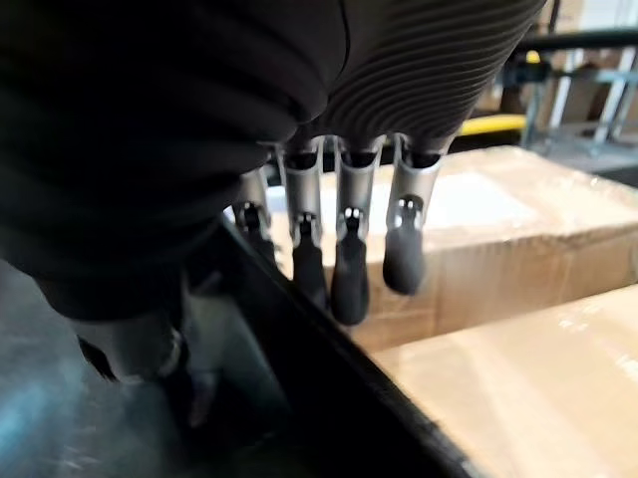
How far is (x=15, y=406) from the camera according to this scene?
0.315 ft

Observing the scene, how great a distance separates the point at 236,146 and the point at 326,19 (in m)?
0.03

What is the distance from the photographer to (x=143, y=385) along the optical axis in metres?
0.09

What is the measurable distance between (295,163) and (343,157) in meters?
0.02

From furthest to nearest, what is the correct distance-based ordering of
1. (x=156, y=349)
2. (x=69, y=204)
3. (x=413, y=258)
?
(x=413, y=258) > (x=156, y=349) > (x=69, y=204)

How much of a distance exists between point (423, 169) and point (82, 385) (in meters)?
0.13

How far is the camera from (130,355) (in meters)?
0.07

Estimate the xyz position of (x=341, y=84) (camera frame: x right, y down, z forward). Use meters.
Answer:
(0.006, -0.038, 0.069)

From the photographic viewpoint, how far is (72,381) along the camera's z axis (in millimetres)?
98

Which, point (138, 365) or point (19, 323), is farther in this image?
point (19, 323)

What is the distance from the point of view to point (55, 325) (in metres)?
0.12

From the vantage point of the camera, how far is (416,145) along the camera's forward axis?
9.4 centimetres

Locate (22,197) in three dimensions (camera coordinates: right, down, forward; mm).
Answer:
(-51, -10, 52)

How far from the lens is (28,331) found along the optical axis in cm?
11.6

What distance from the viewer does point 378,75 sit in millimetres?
67

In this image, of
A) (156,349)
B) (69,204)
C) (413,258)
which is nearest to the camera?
(69,204)

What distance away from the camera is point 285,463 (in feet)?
0.21

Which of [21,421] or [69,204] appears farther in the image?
[21,421]

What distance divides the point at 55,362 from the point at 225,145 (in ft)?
0.34

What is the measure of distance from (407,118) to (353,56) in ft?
0.08

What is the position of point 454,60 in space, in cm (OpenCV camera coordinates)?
(2.8, -3.9, 6.1)

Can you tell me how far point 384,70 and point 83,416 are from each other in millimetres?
123

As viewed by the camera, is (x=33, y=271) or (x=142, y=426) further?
(x=142, y=426)
